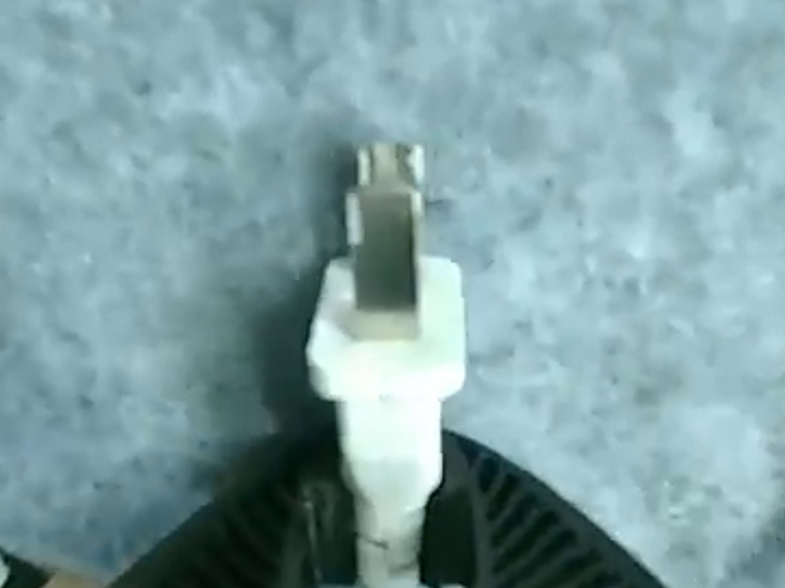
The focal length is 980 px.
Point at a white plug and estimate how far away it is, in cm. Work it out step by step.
Location: (387, 339)
Edge pixels: (311, 380), (462, 380)
Span in the image = 462 − 311 = 151 px
Real span ≈ 1.4 cm
Distance = focal length × real span ÷ span in the image = 980 × 1.4 ÷ 151 = 9.1 cm
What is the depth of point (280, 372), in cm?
11.0
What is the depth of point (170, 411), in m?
0.113
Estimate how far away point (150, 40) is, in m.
0.094
